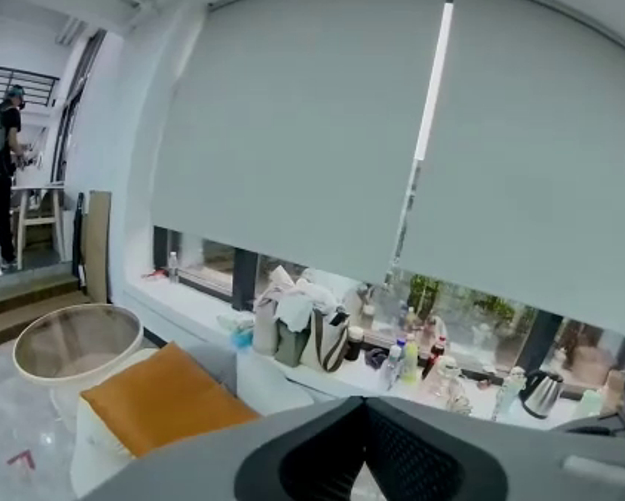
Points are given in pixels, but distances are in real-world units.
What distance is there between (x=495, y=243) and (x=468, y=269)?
0.507ft

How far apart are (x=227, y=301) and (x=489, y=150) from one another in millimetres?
1603

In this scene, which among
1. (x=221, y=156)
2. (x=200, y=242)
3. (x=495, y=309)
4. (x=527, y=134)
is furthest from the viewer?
(x=200, y=242)

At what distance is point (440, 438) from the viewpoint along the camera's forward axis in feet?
0.15

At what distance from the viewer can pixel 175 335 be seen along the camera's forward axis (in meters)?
1.28

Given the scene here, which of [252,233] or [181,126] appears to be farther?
[181,126]

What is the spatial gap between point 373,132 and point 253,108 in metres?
0.68

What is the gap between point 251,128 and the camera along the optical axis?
45.96 inches

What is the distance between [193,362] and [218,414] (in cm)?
22.3

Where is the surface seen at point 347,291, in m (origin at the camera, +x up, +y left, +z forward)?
(-0.236, -0.199, 1.279)

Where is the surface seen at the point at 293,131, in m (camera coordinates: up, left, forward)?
(0.574, 0.103, 1.064)

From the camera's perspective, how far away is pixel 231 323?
43.12 inches

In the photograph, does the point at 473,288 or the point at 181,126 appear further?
the point at 181,126

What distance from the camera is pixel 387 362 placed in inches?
30.80

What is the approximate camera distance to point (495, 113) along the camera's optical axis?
689 millimetres

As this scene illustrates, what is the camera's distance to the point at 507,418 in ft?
1.79

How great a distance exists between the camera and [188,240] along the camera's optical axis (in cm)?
181.9

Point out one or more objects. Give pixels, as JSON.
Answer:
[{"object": "pillow", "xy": [165, 397]}]
